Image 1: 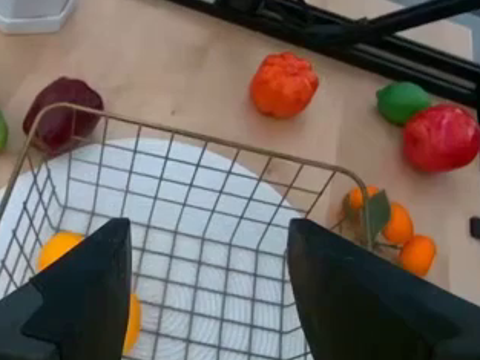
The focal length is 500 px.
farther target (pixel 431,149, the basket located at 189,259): pixel 431,149
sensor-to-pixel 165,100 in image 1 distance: 59 cm
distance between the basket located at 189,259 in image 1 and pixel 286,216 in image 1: 12 cm
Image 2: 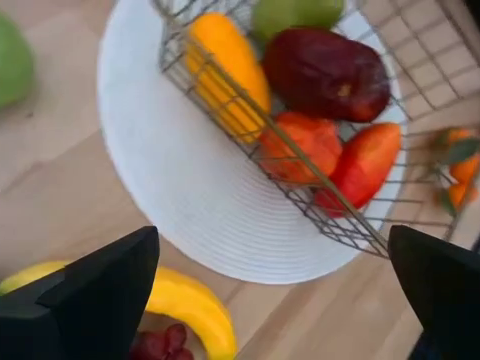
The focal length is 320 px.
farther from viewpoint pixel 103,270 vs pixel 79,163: pixel 79,163
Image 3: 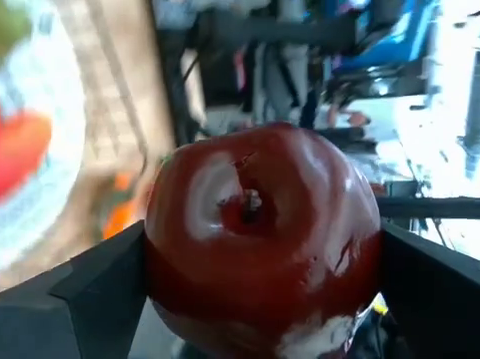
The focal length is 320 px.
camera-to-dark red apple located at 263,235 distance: 8 cm
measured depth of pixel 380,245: 9 cm
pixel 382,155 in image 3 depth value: 450 cm
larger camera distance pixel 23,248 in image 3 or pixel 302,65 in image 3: pixel 302,65 in image 3
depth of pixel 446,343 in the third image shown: 7 cm
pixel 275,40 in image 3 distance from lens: 63 cm
